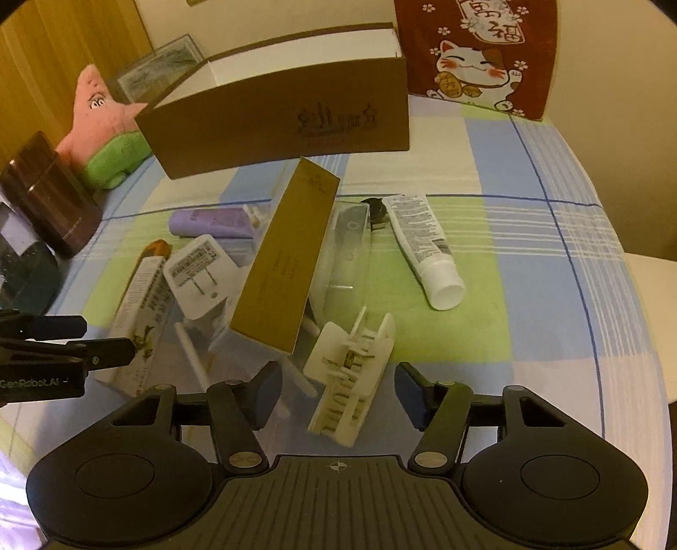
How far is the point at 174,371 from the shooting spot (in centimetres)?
23.2

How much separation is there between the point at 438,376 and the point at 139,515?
0.195 metres

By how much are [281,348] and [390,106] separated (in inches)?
10.84

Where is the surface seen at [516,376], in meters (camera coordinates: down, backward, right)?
(0.058, -0.188, 0.123)

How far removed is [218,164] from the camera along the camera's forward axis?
37.8cm

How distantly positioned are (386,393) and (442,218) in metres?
0.169

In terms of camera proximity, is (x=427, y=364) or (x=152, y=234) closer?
(x=427, y=364)

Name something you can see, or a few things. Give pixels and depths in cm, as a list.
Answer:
- white plastic rack (351,372): 16.7 cm

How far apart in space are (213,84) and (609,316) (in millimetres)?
677

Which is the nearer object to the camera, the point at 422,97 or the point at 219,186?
the point at 219,186

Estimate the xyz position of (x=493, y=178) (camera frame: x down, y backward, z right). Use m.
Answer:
(-0.123, -0.297, 0.168)

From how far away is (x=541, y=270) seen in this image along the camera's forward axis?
23.0cm

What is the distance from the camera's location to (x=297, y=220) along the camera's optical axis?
0.193m

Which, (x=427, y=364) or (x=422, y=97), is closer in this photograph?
(x=427, y=364)

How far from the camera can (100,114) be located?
34.8cm

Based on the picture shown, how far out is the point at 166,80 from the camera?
19.69 inches

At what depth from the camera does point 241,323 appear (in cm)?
14.9

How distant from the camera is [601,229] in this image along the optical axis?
0.788ft
